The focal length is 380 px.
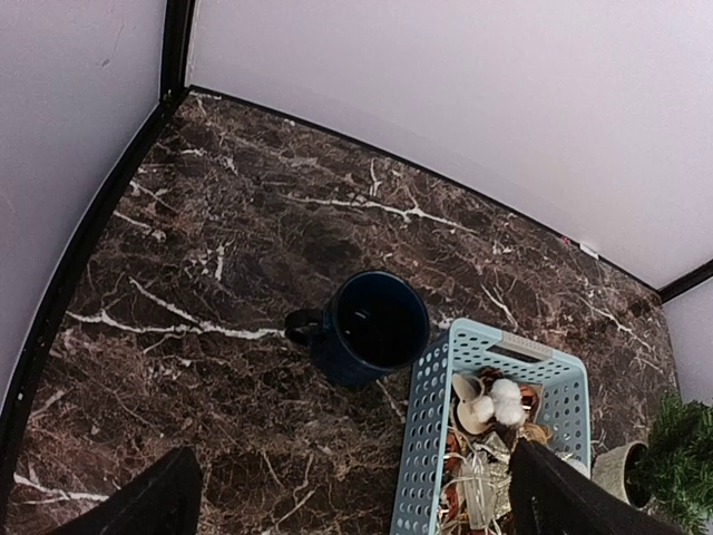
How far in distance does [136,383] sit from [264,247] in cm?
19.2

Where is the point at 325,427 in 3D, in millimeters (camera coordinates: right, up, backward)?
(-20, -147, -335)

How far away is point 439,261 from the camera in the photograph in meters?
0.485

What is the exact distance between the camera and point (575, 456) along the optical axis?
339 millimetres

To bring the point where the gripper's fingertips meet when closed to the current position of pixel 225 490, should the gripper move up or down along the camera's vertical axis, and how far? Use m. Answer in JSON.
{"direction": "down", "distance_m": 0.133}

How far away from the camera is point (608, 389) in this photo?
50.8 cm

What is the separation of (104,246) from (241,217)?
153mm

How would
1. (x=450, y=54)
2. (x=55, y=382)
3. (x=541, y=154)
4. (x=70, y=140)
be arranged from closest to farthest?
(x=55, y=382), (x=70, y=140), (x=450, y=54), (x=541, y=154)

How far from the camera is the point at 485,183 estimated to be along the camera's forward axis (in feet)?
1.984

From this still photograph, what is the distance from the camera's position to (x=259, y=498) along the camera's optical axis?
0.282 m

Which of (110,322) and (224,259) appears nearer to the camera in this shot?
(110,322)

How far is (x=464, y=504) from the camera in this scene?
30.6 cm

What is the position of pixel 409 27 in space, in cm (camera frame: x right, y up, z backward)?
(7.7, 29.9, -40.4)

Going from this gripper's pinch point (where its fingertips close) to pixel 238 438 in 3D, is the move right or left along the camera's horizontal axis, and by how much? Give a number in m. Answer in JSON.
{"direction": "left", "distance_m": 0.096}

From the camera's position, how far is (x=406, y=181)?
21.09 inches

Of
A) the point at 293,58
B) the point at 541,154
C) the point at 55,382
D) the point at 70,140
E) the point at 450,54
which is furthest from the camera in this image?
the point at 541,154

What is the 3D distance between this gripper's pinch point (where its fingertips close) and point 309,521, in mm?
259

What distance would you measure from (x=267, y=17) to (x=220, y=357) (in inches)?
16.13

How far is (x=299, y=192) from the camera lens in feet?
1.486

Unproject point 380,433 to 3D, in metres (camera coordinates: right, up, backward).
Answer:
(0.033, -0.161, -0.351)

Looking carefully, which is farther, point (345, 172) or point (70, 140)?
point (345, 172)

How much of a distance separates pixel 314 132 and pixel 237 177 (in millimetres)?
146

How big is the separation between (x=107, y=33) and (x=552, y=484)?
17.58 inches

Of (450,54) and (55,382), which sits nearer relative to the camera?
(55,382)

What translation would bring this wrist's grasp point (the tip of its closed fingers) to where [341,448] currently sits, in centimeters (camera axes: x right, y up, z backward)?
(-0.8, -11.3, -23.8)

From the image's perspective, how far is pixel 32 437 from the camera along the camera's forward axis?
22.6 centimetres

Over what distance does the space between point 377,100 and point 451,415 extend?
417 millimetres
